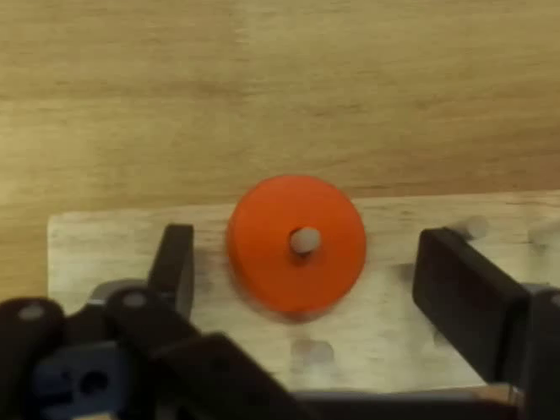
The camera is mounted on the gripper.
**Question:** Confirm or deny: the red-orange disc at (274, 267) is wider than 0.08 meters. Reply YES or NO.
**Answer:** NO.

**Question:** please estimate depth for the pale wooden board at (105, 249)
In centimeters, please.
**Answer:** 19.9 centimeters.

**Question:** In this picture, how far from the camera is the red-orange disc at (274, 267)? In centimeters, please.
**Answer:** 18.6 centimeters.

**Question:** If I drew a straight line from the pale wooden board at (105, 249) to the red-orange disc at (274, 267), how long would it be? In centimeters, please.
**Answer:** 5.4 centimeters.

